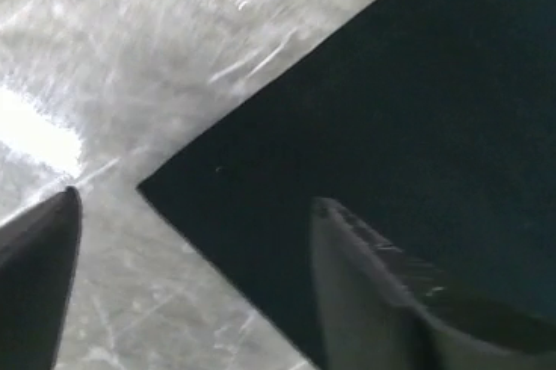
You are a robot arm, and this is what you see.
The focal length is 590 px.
| the black cloth at pixel (503, 112) L-R distance from jaws | 13 centimeters to the right |
